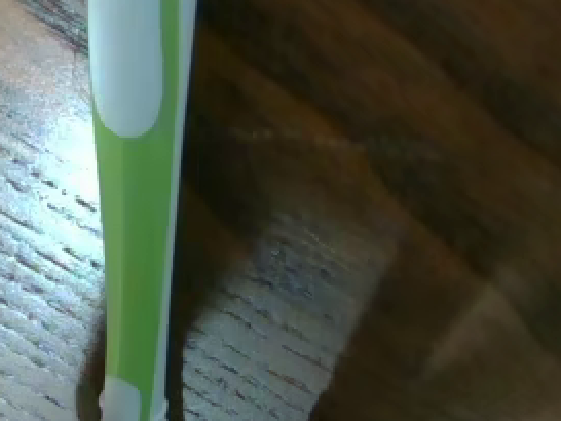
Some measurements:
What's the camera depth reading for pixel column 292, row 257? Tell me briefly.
Depth: 0.083 metres.
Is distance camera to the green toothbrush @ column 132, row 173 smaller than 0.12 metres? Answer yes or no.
Yes.
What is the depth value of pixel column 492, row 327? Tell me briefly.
Approximately 0.086 metres.
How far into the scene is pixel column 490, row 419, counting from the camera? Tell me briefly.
About 0.092 metres from the camera.
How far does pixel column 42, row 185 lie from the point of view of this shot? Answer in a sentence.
I'd estimate 0.079 metres.
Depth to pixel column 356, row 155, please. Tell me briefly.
0.077 metres from the camera.
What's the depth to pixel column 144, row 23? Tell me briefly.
Somewhere near 0.067 metres.
